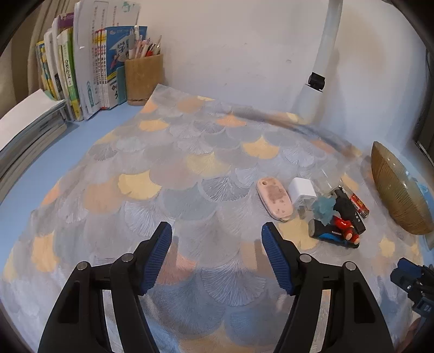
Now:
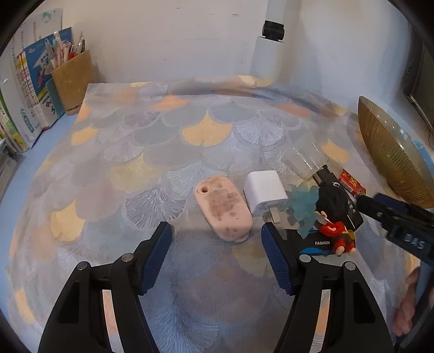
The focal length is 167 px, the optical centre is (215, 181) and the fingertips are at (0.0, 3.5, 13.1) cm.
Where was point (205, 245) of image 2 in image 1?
[261, 219]
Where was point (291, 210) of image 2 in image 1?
[317, 208]
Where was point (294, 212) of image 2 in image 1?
[320, 208]
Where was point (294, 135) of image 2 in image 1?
[320, 164]
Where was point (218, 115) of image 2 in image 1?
[270, 139]
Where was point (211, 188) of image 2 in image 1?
[269, 183]
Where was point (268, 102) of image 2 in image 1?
[304, 137]
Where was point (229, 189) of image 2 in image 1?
[279, 186]
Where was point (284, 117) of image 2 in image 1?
[315, 150]
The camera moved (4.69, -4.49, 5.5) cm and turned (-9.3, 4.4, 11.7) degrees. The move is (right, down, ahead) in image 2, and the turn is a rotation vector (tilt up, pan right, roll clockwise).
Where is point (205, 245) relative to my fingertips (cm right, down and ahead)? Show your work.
Same point in image 1: (261, 219)
Lens distortion: small
Without the rotation = (261, 219) rotated by (9.3, -4.4, -11.7) degrees = (251, 183)
Shift in y = 183 − 245 = -62 px
Pixels from centre = 183 − 181 = 2 px
Depth = (focal length × move down − pixels from centre × move ahead) / shift = (167 × (-4.49) − 2 × 5.5) / (-62) = (-749.83 − 11) / (-62) = -760.83 / (-62) = 12.3 cm
Right of the camera ≈ -0.8 cm
Down from the camera ≈ 5.0 cm
Offset = (right, down, depth) − fingertips = (-0.8, 5.0, 12.3) − (0.0, 3.5, 13.1) = (-0.8, 1.5, -0.8) cm
If I closed now, would that point be between the fingertips? maybe
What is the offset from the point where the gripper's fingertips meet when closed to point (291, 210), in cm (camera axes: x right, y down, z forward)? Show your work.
Same point in image 1: (317, 208)
Lens distortion: large, but it mostly cancels out here
Without the rotation = (317, 208) rotated by (9.3, -4.4, -11.7) degrees = (300, 161)
Shift in y = 161 − 210 = -49 px
Pixels from centre = 161 − 181 = -20 px
Depth = (focal length × move down − pixels from centre × move ahead) / shift = (167 × (-4.49) − (-20) × 5.5) / (-49) = (-749.83 − (-110)) / (-49) = -639.83 / (-49) = 13.1 cm
Right of the camera ≈ 6.5 cm
Down from the camera ≈ 2.5 cm
Offset = (right, down, depth) − fingertips = (6.5, 2.5, 13.1) − (0.0, 3.5, 13.1) = (6.5, -1.0, 0.0) cm
If I closed now, would that point be between the fingertips? no
